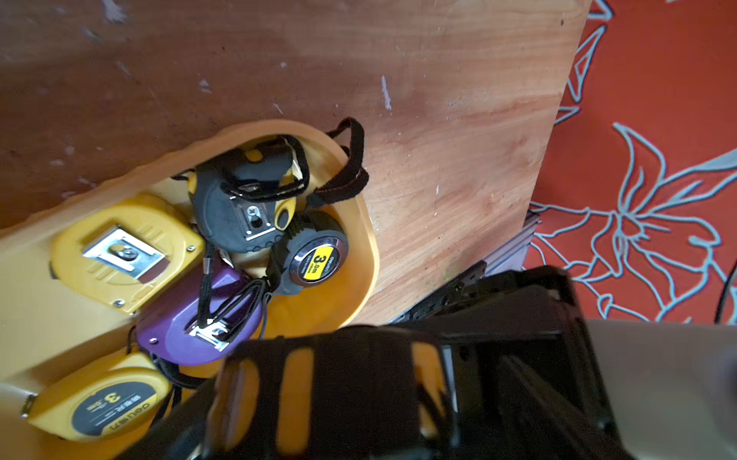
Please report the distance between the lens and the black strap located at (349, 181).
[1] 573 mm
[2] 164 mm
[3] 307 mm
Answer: [2]
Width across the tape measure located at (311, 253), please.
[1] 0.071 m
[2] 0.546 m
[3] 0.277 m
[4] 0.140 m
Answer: [1]
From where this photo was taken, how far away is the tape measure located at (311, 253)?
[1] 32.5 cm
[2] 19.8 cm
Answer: [2]
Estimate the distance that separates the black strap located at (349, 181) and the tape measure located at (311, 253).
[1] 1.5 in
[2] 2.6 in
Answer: [2]
